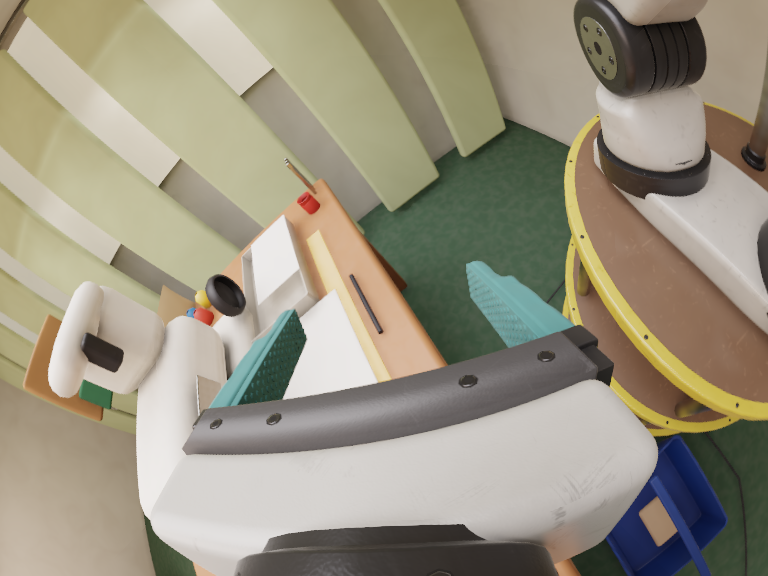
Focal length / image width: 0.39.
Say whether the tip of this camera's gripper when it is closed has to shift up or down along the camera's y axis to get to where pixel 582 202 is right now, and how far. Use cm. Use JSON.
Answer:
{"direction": "up", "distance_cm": 12.4}

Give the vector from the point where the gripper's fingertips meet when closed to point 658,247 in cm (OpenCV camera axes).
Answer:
(32.7, -5.8, 5.8)

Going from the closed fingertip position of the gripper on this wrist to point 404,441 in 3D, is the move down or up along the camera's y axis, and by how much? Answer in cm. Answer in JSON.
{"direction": "down", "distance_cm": 2.0}

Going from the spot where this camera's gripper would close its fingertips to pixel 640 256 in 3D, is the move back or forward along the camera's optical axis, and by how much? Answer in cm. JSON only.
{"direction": "forward", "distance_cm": 6.8}

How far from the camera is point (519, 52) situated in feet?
3.792

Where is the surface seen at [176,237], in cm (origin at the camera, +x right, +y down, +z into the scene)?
(-110.1, -26.8, 129.1)

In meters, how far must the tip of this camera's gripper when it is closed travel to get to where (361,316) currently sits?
0.449

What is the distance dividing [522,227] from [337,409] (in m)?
1.515

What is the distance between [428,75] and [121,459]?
180.66 inches

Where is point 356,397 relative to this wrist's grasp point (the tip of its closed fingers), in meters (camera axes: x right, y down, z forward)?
(-0.006, 0.018, -0.115)

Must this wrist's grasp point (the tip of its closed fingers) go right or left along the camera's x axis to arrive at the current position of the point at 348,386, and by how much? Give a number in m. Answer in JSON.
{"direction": "left", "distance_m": 0.069}

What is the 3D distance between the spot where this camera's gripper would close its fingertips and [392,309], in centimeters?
41.4

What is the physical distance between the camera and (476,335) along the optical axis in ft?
4.066

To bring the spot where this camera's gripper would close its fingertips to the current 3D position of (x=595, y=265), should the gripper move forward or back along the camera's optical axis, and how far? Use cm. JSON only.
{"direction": "forward", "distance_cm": 9.8}

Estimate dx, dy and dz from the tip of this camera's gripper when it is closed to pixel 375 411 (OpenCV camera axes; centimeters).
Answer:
(-0.1, 1.9, -12.1)

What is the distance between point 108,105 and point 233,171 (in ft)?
2.806

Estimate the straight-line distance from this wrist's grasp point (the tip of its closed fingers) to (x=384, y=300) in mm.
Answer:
434

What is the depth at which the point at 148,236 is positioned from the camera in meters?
1.202

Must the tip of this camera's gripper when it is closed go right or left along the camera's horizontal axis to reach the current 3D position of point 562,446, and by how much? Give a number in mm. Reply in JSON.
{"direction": "right", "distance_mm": 31}

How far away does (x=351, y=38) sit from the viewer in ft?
3.317
